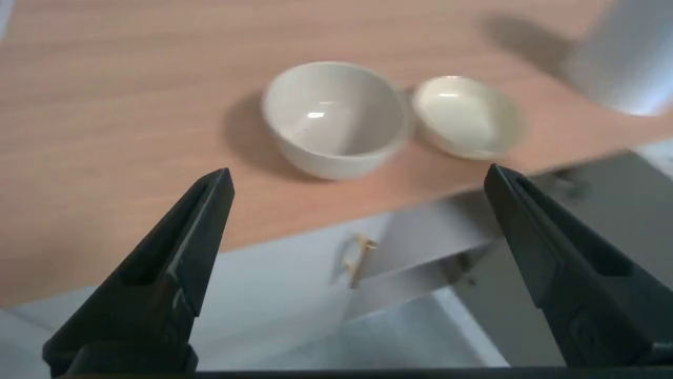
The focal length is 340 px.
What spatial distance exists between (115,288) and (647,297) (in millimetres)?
112

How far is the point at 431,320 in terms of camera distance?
1.009 m

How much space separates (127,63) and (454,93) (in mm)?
405

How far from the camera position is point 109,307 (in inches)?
2.76

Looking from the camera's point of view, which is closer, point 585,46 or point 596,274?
point 596,274

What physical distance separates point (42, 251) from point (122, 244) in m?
0.053

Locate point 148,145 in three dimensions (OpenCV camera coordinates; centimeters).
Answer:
(-17.8, -4.6, 32.8)

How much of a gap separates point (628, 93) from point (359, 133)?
0.399m

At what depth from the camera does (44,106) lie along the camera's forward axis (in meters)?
0.338

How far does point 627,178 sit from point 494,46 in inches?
11.22

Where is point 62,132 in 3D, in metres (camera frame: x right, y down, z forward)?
(-0.258, -0.058, 0.322)

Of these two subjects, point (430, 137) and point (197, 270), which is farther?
point (430, 137)

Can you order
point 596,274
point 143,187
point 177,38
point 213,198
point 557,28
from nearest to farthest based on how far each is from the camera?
point 596,274, point 213,198, point 143,187, point 177,38, point 557,28

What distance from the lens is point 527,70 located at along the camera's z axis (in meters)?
0.538

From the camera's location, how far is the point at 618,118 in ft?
1.602

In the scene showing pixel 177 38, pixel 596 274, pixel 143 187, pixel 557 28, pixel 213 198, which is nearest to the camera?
pixel 596 274

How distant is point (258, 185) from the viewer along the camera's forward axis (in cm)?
31.8

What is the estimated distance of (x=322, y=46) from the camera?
19.28 inches

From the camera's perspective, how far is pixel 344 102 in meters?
0.390

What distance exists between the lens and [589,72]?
0.499 metres

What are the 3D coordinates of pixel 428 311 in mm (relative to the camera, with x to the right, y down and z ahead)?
(279, 349, 1020)

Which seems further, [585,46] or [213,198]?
[585,46]

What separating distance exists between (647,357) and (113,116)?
41.3 cm
